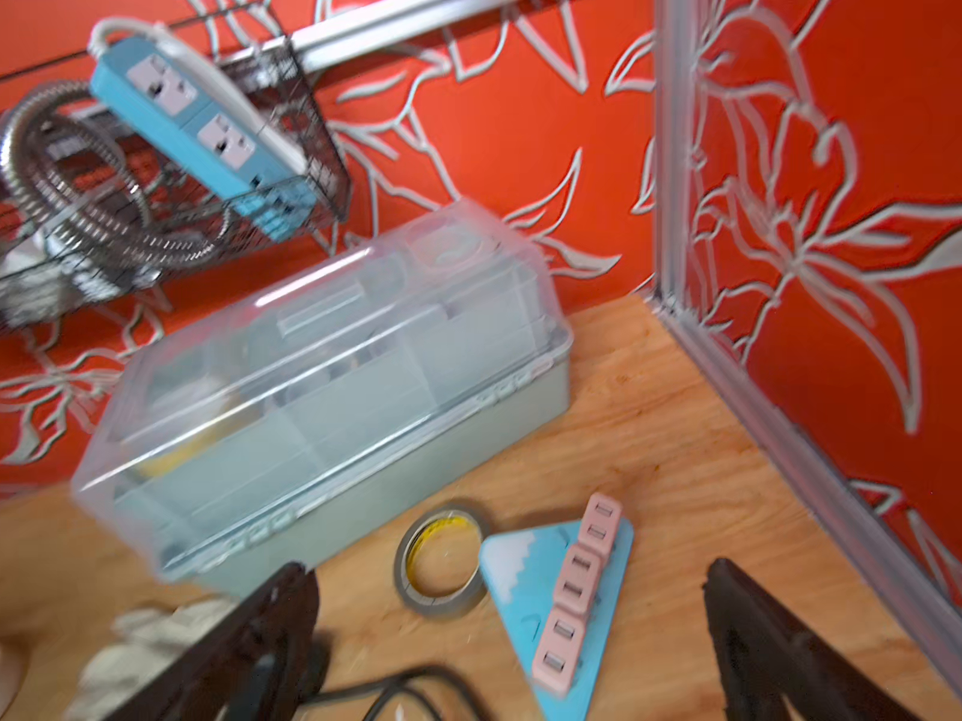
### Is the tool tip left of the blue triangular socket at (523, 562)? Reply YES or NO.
YES

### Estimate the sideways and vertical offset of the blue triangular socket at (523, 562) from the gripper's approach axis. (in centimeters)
It's 1.2 centimeters to the right and 20.8 centimeters down.

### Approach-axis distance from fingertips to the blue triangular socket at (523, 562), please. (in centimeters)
Looks like 16.5 centimeters.

